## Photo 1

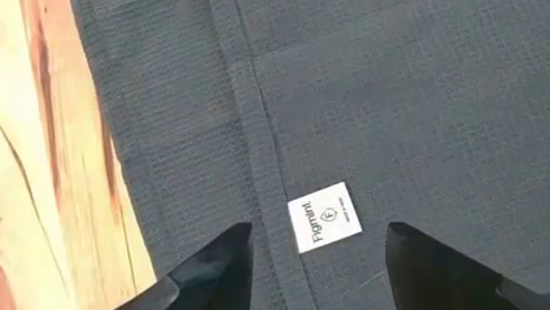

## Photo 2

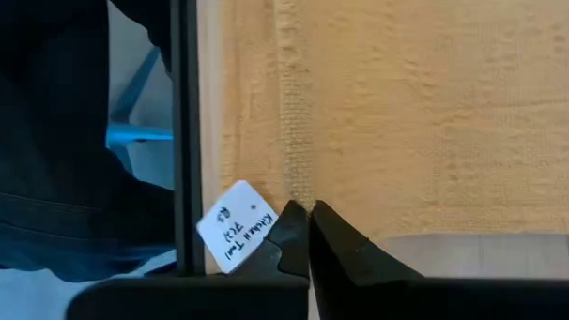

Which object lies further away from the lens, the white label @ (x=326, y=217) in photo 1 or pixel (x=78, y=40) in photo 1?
pixel (x=78, y=40) in photo 1
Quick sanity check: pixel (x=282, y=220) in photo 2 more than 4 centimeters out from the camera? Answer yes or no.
yes
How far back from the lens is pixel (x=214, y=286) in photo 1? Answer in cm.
around 6.8 centimeters
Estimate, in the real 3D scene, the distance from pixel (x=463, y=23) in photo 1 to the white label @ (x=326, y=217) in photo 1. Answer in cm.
around 12.2 centimeters
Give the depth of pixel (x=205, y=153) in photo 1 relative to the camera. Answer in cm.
around 22.1 centimeters
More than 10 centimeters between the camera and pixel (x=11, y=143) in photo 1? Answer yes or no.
yes
